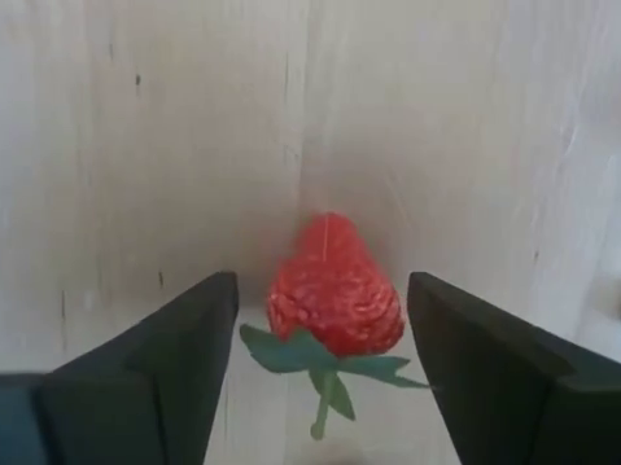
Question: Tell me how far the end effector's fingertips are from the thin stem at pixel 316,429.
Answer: 1.6 inches

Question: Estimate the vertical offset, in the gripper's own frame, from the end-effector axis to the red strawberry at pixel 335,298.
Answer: 0.5 inches up

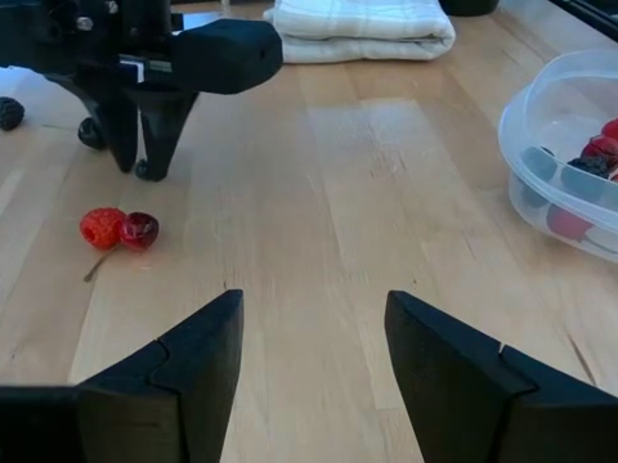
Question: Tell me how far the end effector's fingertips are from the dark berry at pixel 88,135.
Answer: 10.8 inches

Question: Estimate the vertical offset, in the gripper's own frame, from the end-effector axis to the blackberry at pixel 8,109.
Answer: 1.5 inches up

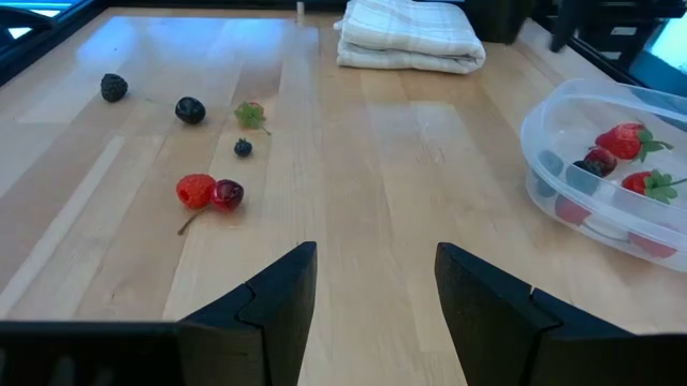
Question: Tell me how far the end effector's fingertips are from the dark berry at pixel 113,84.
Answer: 14.0 inches

